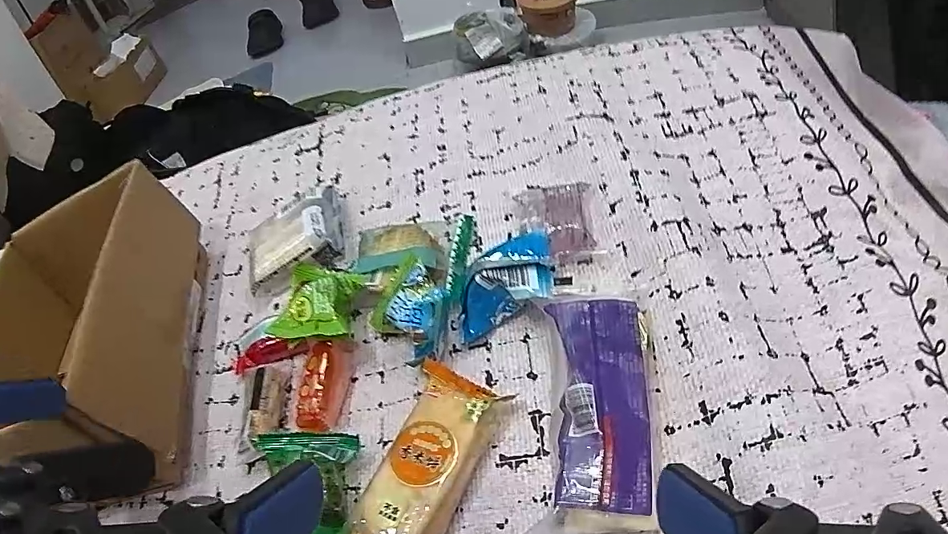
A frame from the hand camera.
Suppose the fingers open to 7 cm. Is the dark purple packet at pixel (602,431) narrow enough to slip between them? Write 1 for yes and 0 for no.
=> 1
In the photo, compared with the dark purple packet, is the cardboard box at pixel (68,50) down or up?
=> up
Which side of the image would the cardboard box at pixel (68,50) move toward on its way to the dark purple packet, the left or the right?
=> right
